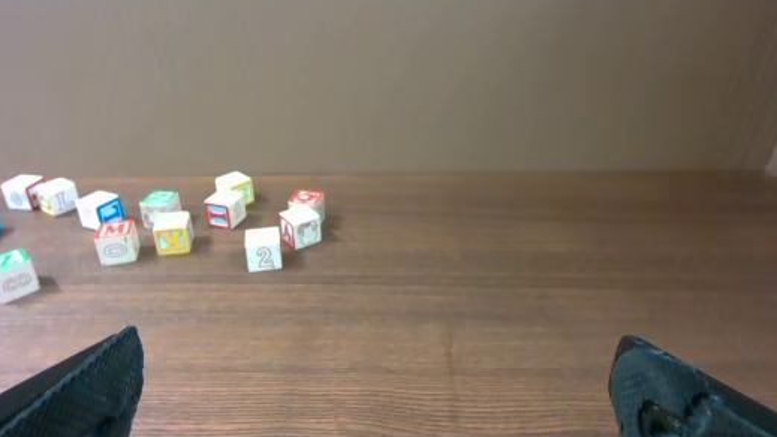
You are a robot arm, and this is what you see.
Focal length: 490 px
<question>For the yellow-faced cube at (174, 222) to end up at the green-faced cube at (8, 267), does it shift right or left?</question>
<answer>left</answer>
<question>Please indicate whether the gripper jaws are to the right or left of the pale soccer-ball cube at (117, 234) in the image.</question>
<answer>right</answer>
